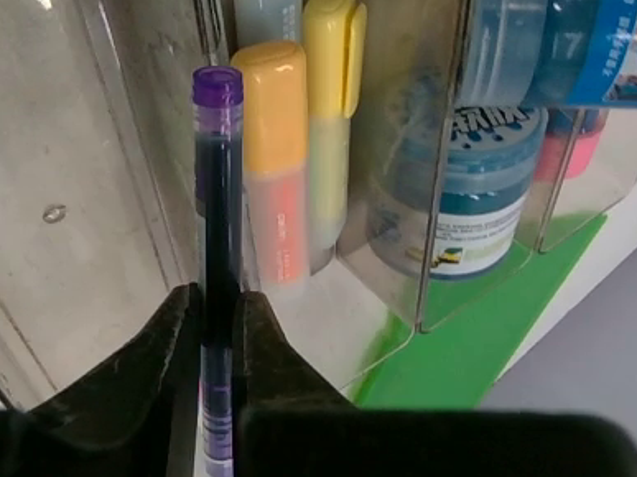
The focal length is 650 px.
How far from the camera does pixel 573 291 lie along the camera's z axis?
2.110 ft

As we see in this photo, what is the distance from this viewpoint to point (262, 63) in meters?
0.19

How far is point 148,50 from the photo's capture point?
7.16 inches

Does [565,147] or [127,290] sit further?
[565,147]

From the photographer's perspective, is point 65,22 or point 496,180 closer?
point 65,22

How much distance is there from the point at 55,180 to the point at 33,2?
0.06m

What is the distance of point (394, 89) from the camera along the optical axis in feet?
0.75

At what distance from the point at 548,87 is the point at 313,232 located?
0.419 ft

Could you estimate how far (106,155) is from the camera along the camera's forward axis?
0.685 ft

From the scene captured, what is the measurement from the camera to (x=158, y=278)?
0.858ft

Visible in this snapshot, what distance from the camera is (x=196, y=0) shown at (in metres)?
0.13

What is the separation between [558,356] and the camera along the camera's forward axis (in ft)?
2.37

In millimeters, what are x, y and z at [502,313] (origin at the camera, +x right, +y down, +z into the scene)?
(147, 60, 542)

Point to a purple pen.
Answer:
[216, 208]

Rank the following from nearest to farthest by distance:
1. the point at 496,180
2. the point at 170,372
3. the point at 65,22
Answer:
the point at 170,372, the point at 65,22, the point at 496,180

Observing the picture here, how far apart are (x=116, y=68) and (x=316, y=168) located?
0.303ft

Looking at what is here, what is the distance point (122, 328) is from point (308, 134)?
116 mm

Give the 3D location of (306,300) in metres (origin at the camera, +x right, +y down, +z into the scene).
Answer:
(-0.007, 0.033, 0.345)
